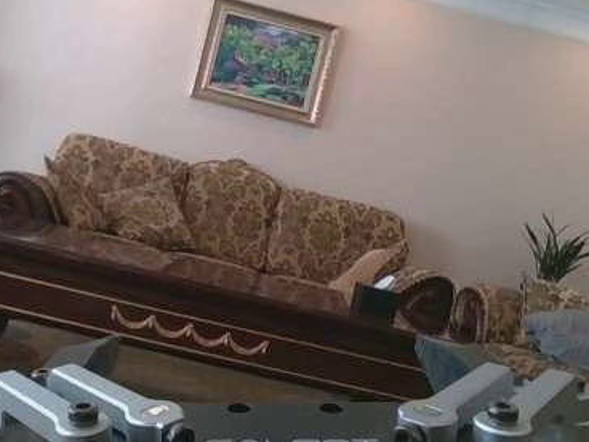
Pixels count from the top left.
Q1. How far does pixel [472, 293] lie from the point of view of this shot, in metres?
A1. About 2.825 m from the camera.

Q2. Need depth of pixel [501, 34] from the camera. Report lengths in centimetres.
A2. The camera is 402.8 cm from pixel [501, 34].

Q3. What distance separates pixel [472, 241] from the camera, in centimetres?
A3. Roughly 401.1 cm from the viewpoint.

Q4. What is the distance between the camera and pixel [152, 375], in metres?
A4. Maybe 2.500 m.

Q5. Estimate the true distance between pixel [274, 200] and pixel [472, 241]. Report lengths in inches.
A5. About 51.5 in apart.

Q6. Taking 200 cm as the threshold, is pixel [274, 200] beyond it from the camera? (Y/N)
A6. Y

